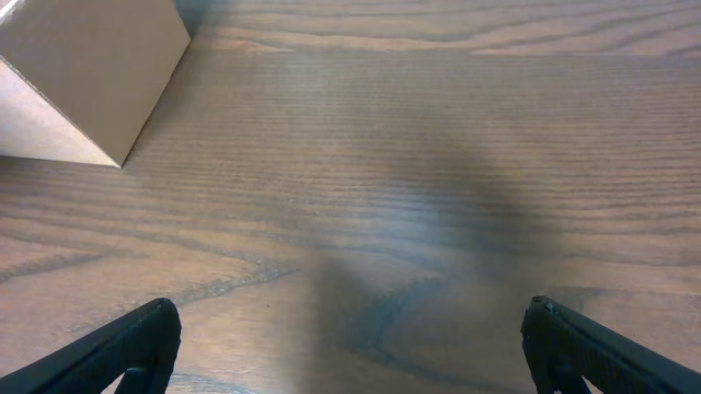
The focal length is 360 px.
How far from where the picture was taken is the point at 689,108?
0.23 metres

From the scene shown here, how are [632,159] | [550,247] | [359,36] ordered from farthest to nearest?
[359,36], [632,159], [550,247]

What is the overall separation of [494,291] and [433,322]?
36mm

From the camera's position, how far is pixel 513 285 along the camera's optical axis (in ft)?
0.60

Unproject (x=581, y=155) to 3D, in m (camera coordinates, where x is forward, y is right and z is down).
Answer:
(0.221, 0.146, -0.025)

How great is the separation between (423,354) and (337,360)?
4.1 centimetres

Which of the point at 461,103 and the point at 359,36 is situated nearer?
the point at 461,103

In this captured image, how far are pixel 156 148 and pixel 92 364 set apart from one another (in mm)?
207

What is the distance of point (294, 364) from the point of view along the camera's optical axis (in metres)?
0.17

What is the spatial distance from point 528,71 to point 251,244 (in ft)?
0.76

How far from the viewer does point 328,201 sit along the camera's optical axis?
0.704ft

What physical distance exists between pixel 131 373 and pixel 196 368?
0.10m

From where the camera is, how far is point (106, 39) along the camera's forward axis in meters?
0.21

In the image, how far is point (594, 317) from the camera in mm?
174

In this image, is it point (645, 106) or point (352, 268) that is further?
point (645, 106)

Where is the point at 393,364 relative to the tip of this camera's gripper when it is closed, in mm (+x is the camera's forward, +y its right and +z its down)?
(74, 22, 46)

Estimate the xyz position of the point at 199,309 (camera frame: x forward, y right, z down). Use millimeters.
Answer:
(187, -78, 60)

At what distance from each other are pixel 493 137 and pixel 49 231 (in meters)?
0.28

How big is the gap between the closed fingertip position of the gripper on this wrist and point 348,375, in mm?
89

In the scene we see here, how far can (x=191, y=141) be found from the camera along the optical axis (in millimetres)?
245

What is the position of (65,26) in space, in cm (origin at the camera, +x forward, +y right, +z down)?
(18.6, -14.9, -8.9)

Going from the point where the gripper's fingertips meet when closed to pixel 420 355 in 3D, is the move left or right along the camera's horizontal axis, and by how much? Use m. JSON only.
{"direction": "right", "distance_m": 0.035}

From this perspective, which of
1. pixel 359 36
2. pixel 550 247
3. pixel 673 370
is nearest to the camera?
pixel 673 370

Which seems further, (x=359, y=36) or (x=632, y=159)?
(x=359, y=36)

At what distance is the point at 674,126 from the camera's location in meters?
0.23

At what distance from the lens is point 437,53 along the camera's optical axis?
275 mm

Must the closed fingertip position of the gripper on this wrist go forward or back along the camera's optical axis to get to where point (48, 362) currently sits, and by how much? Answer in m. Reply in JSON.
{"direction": "back", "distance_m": 0.033}
